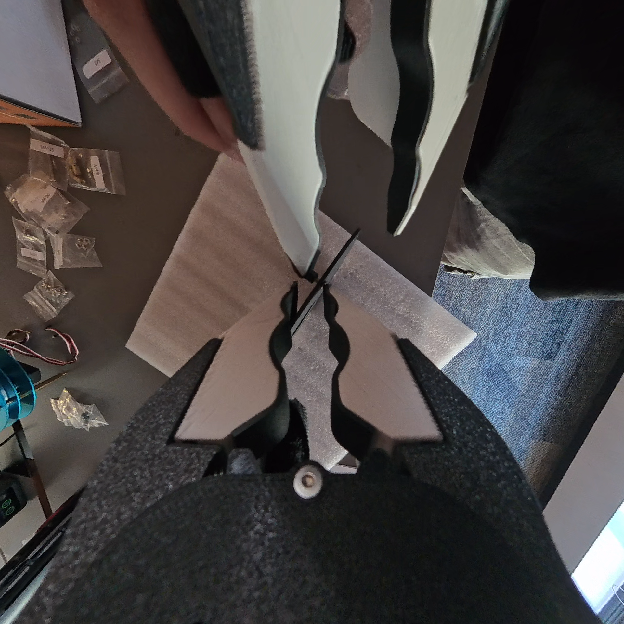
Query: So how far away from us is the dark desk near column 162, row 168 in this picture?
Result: Depth: 263 mm.
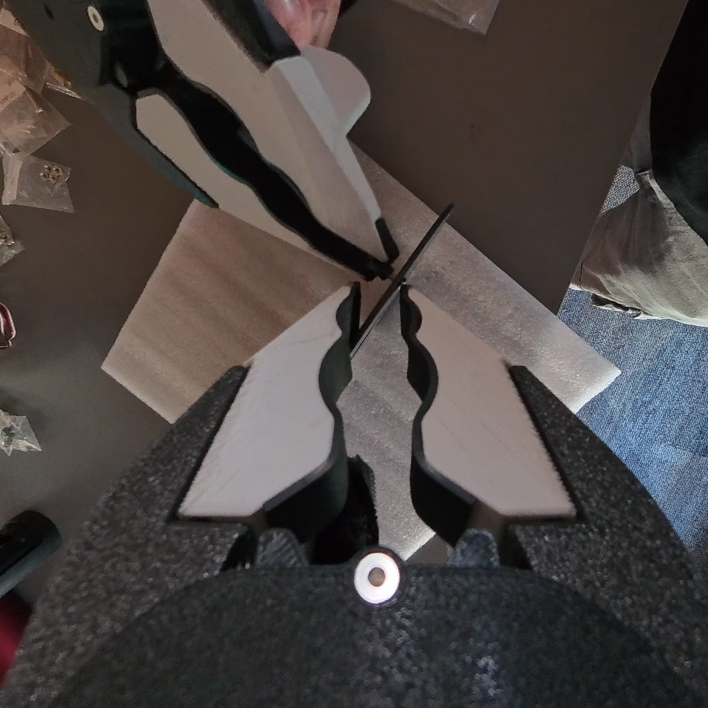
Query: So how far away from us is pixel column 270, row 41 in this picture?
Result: Depth: 99 mm.
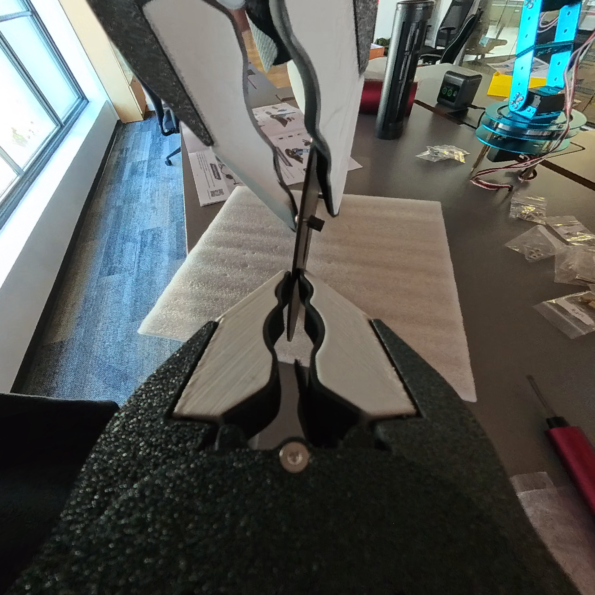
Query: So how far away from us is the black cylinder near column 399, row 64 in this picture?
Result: Depth: 421 mm.
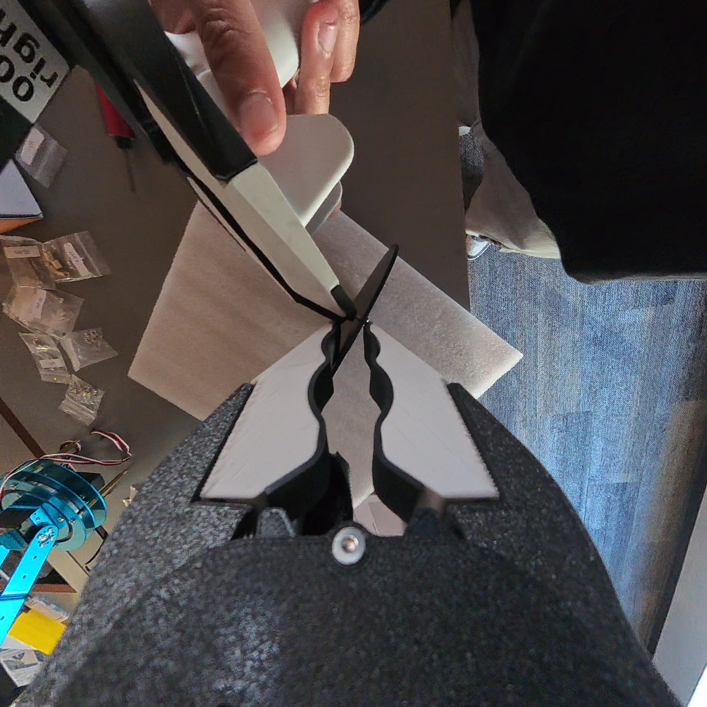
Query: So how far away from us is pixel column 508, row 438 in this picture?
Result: Depth: 77 mm.
